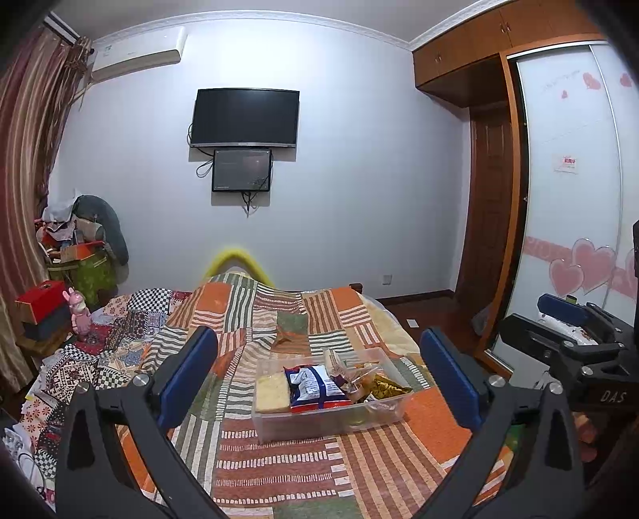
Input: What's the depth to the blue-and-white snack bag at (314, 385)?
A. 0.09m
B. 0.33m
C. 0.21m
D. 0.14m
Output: B
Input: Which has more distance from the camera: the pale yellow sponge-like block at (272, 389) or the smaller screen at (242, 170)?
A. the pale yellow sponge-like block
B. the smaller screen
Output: B
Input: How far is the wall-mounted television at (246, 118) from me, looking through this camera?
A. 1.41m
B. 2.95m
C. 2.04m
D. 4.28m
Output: A
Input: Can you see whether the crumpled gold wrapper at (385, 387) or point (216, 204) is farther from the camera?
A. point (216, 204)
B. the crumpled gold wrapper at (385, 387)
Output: A
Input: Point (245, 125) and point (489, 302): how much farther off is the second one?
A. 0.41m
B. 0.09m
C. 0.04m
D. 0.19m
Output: A
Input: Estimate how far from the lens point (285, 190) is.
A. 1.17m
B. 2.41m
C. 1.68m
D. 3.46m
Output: C
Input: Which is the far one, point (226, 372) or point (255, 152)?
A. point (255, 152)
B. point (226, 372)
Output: A
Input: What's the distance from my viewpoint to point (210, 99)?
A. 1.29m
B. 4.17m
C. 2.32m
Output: A
